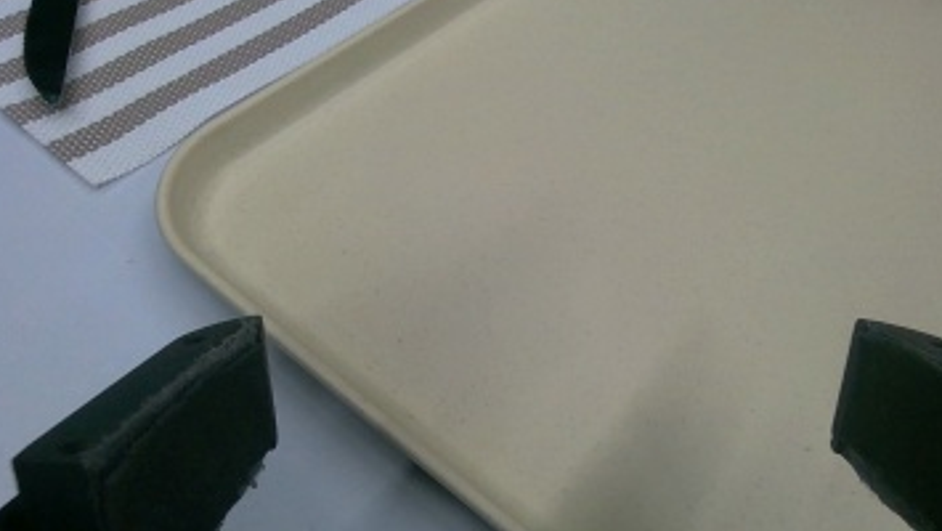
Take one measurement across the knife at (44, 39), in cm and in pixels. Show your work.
Physical span ≈ 1.5 cm
Edge pixels: (24, 36), (71, 44)
Apparent span = √((71 - 24)² + (44 - 36)²) = 48 px
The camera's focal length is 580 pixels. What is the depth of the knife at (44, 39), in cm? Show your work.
Depth = focal length × physical span / apparent span = 580 × 1.5 / 48 = 18.1 cm
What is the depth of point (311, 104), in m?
0.182
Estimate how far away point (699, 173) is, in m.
0.185
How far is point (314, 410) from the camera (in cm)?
13.7
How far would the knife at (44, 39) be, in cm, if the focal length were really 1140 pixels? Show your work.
Depth = focal length × physical span / apparent span = 1140 × 1.5 / 48 = 35.6 cm
